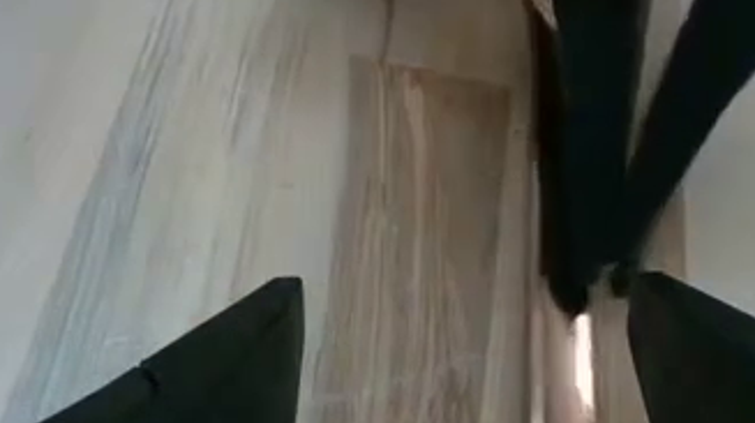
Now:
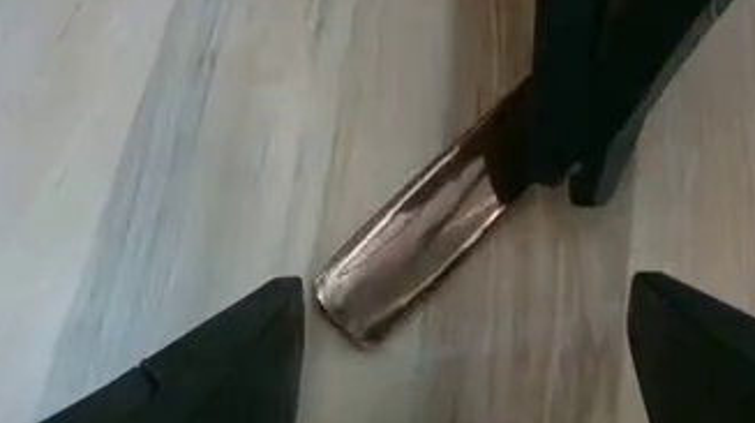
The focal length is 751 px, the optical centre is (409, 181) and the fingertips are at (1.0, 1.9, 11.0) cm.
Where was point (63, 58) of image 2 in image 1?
[23, 162]
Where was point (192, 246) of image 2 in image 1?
[125, 314]
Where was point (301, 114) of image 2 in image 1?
[219, 202]
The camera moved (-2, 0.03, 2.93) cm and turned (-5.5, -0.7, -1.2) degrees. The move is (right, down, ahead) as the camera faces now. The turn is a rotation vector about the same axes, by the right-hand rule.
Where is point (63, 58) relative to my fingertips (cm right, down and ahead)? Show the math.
In image 1: (23, 162)
Lens distortion: small
With the camera's turn undone = (23, 162) rotated by (5.5, 0.7, 1.2) degrees = (33, 82)
Parallax in x = 33 - 63 = -30 px
Pixels from centre = 33 - 409 = -376 px
Depth = (focal length * move right - pixels from centre * move ahead) / parallax = (751 * (-2) - (-376) * 2.93) / (-30) = (-1502 - (-1101.68)) / (-30) = -400.32 / (-30) = 13.3 cm
Right of the camera = (x - centre x) * depth / focal length = (63 - 409) * 13.3 / 751 = -6.1 cm
Down from the camera = (y - centre y) * depth / focal length = (58 - 181) * 13.3 / 751 = -2.2 cm
Offset = (right, down, depth) - fingertips = (-6.1, -2.2, 13.3) - (1.0, 1.9, 11.0) = (-7.1, -4.1, 2.3) cm
Between the fingers? no
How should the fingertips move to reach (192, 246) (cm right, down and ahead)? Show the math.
In image 1: (125, 314)
Lens distortion: small
With the camera's turn undone = (125, 314) rotated by (5.5, 0.7, 1.2) degrees = (137, 234)
Parallax in x = 137 - 192 = -55 px
Pixels from centre = 137 - 409 = -272 px
Depth = (focal length * move right - pixels from centre * move ahead) / parallax = (751 * (-2) - (-272) * 2.93) / (-55) = (-1502 - (-796.96)) / (-55) = -705.04 / (-55) = 12.8 cm
Right of the camera = (x - centre x) * depth / focal length = (192 - 409) * 12.8 / 751 = -3.7 cm
Down from the camera = (y - centre y) * depth / focal length = (246 - 181) * 12.8 / 751 = 1.1 cm
Offset = (right, down, depth) - fingertips = (-3.7, 1.1, 12.8) - (1.0, 1.9, 11.0) = (-4.7, -0.8, 1.8) cm
Between the fingers? no
